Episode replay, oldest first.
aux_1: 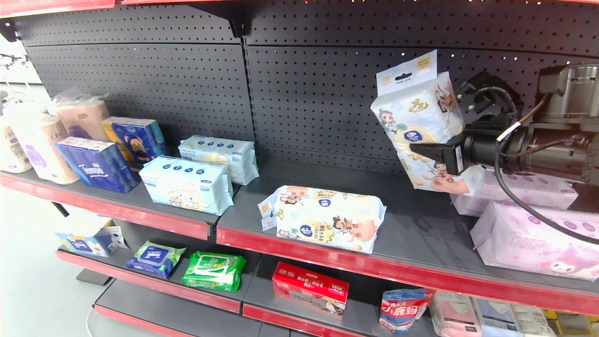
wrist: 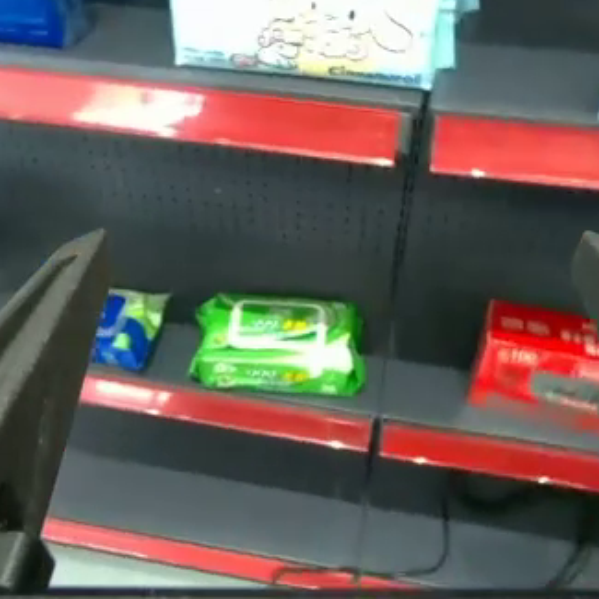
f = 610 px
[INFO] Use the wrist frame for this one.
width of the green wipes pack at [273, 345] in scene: 4.5 inches
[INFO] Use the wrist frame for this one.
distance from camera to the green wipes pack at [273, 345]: 27.8 inches
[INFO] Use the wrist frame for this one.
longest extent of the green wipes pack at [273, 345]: 7.3 inches
